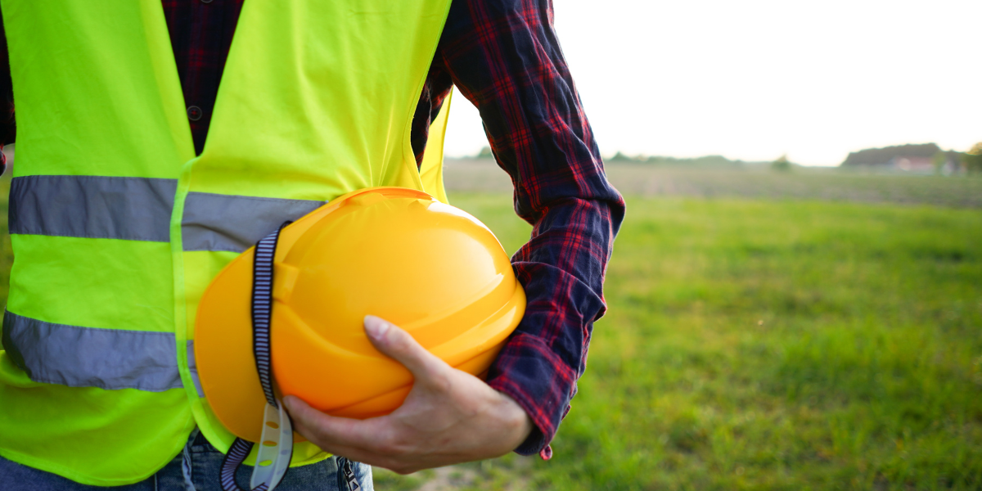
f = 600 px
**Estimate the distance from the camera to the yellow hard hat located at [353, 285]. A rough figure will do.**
0.46 meters

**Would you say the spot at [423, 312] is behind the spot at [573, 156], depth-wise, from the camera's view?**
Nope

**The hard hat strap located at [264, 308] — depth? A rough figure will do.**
0.46 meters

